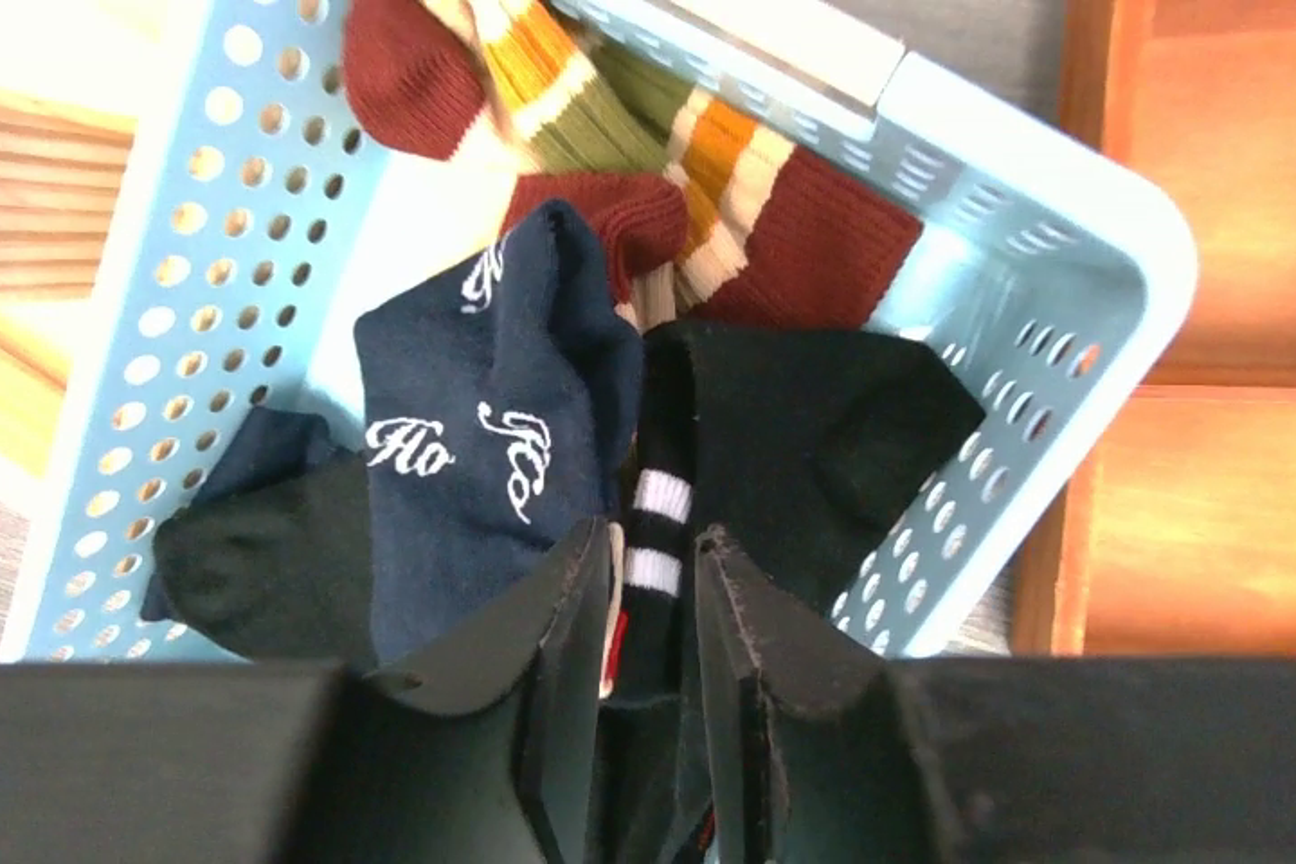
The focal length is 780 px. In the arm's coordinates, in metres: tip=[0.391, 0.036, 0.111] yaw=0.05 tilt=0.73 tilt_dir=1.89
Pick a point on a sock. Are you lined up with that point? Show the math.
Sock: pixel (499, 351)
Spot straight below the gripper: (690, 485)
Error right in the image ≈ -0.038 m
Error up in the image ≈ 0.034 m
Image right, in the arm's axes = (cos(yaw), sin(yaw)) = (cos(0.05), sin(0.05)) = (0.999, 0.050)
Image up, in the arm's axes = (-sin(yaw), cos(yaw)) = (-0.050, 0.999)
Move = error right × image right + error up × image up = -0.038 × (0.999, 0.050) + 0.034 × (-0.050, 0.999) = (-0.040, 0.032) m
Goal = tip + move = (0.391, 0.036) + (-0.040, 0.032) = (0.351, 0.068) m
Distance to move = √((-0.040)² + 0.032²) = 0.051 m
Lined up (within 0.02 m)? 0.051 ≥ 0.02, so no
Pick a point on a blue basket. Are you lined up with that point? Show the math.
Blue basket: pixel (1044, 287)
Spot straight below the gripper: (690, 485)
Error right in the image ≈ 0.082 m
Error up in the image ≈ 0.048 m
Image right, in the arm's axes = (cos(yaw), sin(yaw)) = (cos(0.05), sin(0.05)) = (0.999, 0.050)
Image up, in the arm's axes = (-sin(yaw), cos(yaw)) = (-0.050, 0.999)
Move = error right × image right + error up × image up = 0.082 × (0.999, 0.050) + 0.048 × (-0.050, 0.999) = (0.080, 0.052) m
Goal = tip + move = (0.391, 0.036) + (0.080, 0.052) = (0.471, 0.088) m
Distance to move = √(0.080² + 0.052²) = 0.095 m
Lined up (within 0.02 m)? 0.095 ≥ 0.02, so no
